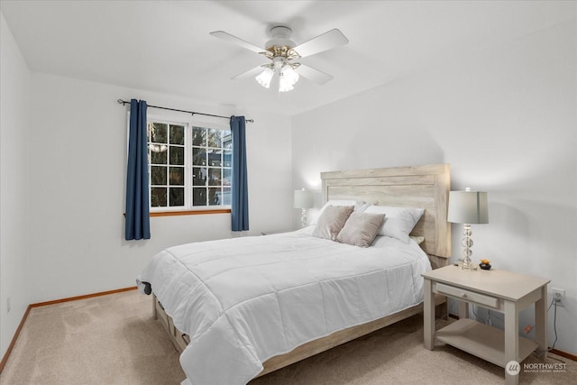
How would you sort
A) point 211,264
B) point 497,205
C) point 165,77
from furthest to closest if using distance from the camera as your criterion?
1. point 165,77
2. point 497,205
3. point 211,264

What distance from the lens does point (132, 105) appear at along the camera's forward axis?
3615 millimetres

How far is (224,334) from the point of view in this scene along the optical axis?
1517 mm

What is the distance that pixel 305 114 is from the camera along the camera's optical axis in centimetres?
483

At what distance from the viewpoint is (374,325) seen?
225cm

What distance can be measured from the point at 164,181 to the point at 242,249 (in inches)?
78.8

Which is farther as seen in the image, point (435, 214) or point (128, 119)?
point (128, 119)

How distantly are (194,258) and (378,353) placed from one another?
5.08 ft

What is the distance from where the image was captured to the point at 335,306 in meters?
1.98

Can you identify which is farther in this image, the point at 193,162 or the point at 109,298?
the point at 193,162

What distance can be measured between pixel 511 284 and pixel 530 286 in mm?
106

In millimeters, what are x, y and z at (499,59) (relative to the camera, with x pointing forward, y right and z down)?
(2576, 1796, -1134)

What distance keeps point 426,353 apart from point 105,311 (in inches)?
116

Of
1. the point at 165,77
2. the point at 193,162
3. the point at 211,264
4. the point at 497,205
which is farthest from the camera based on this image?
the point at 193,162

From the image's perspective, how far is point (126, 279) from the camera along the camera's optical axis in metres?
3.69

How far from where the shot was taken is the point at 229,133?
452 cm

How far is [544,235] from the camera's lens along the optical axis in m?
2.33

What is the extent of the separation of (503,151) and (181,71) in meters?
3.12

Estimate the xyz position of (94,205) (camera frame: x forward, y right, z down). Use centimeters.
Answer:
(350, -224, 15)

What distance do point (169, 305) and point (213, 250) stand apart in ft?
2.03

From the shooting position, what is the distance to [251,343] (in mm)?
1597

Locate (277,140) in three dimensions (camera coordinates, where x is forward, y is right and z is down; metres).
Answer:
(4.95, -0.18, -0.85)

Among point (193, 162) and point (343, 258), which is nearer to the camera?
point (343, 258)
